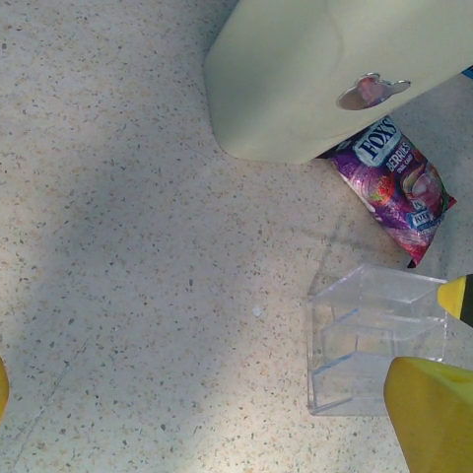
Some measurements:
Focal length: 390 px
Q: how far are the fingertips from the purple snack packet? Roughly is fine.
38 cm
